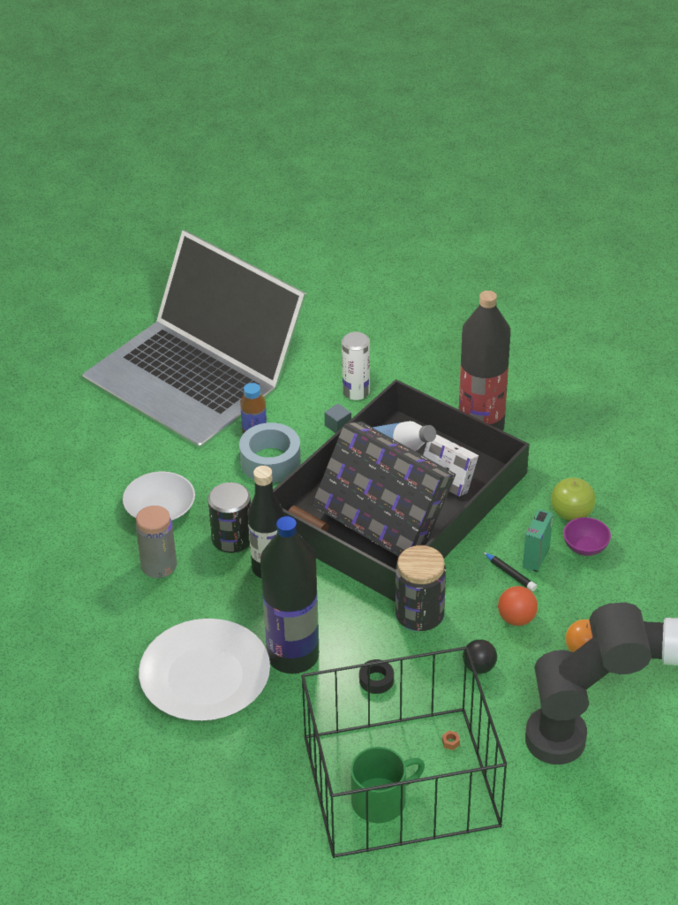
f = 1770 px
> Depth reading at the jar at (155, 542)? Tell me briefly.
Measured from the camera, the jar at (155, 542) is 3.02 m away.
> please estimate depth for the cube at (336, 417)
Tell me briefly.
In camera coordinates, the cube at (336, 417) has a depth of 3.33 m.
> Of pixel (363, 321) and pixel (218, 528), which has the smaller depth? Tell me briefly.
In the depth comparison of pixel (363, 321) and pixel (218, 528), the closer one is pixel (218, 528).
> What is the Euclidean distance between pixel (571, 771) and the cube at (336, 417)? Tell me briefly.
The segment joining pixel (571, 771) and the cube at (336, 417) has a length of 0.87 m.
